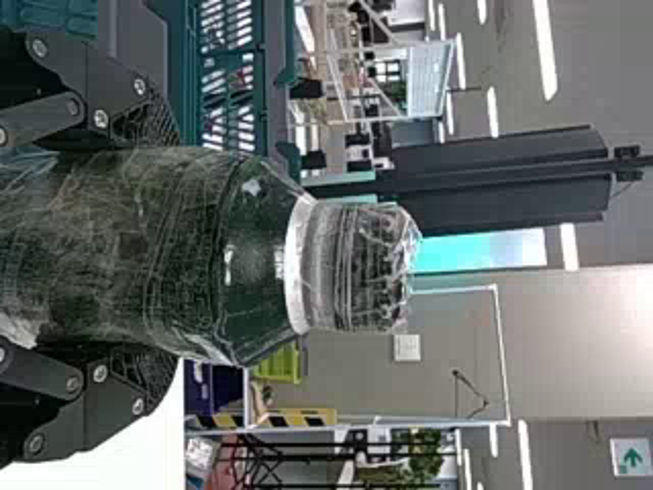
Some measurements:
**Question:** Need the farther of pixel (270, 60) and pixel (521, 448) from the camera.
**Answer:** pixel (521, 448)

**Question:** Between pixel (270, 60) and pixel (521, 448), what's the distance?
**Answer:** approx. 4.3m

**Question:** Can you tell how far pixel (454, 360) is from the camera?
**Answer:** approx. 2.1m

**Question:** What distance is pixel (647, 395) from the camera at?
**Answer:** approx. 1.9m

